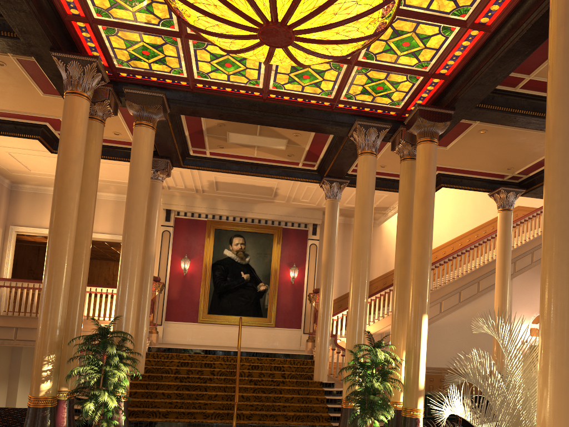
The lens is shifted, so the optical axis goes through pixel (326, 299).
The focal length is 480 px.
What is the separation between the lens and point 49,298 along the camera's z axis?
271 inches

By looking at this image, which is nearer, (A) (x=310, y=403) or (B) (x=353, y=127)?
(B) (x=353, y=127)

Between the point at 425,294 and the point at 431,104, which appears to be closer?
the point at 425,294

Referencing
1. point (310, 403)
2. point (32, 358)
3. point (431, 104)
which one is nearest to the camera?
point (431, 104)

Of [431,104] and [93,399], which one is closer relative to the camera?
[93,399]

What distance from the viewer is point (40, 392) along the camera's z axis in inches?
268

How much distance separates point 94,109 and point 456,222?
44.0 feet

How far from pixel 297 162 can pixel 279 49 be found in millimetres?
5571

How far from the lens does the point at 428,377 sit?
1352cm

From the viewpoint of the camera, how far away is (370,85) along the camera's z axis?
8.03m

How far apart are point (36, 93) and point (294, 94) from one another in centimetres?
490

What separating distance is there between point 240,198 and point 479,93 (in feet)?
31.4

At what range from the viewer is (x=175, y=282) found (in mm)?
15881

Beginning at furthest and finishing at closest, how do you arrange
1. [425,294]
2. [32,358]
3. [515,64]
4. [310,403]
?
[32,358] > [310,403] > [425,294] > [515,64]

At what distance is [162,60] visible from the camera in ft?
25.0

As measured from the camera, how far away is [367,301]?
8.66 meters

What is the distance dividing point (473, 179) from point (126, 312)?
28.8 ft

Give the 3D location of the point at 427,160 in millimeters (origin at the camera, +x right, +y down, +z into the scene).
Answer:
(1720, -2324, 8102)

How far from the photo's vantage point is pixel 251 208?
16103mm

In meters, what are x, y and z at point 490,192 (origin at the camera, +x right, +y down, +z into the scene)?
(4.21, -2.72, 12.23)

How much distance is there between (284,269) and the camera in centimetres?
1656

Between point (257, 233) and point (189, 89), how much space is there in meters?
8.17

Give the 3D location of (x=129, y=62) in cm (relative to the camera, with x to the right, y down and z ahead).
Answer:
(-314, -380, 774)
